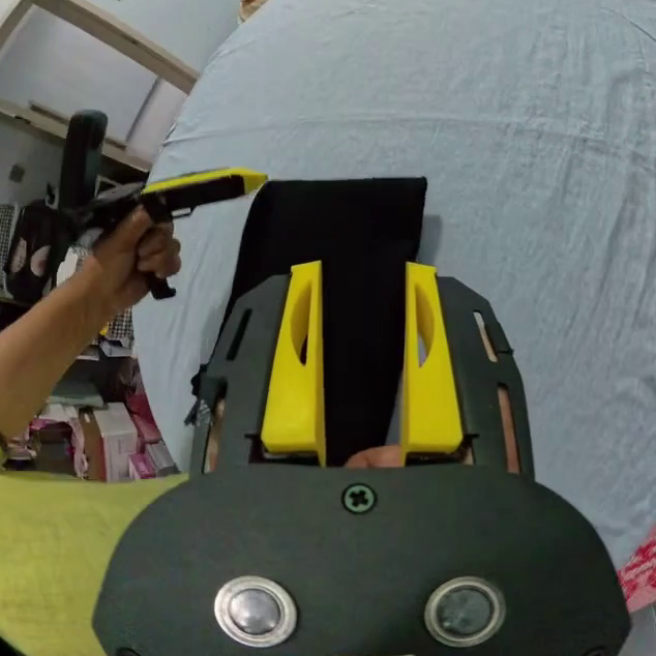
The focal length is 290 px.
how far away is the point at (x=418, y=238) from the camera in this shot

24.9 centimeters

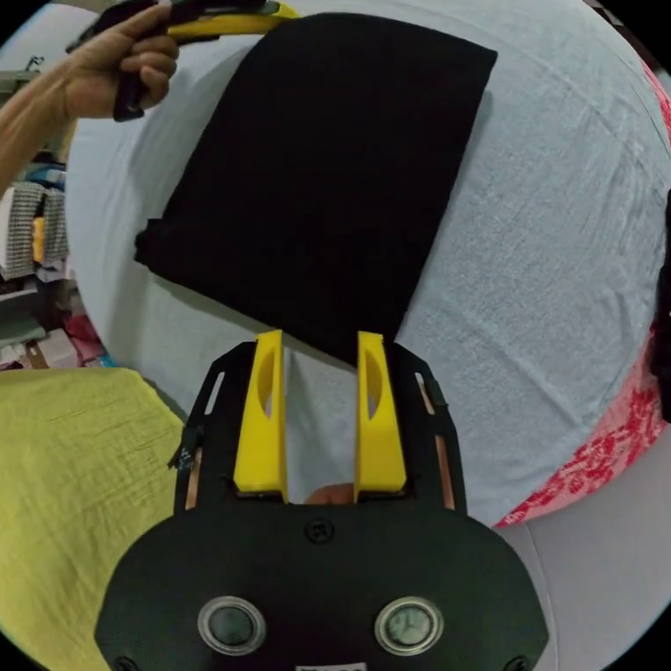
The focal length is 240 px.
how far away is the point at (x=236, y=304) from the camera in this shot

22.8 centimeters

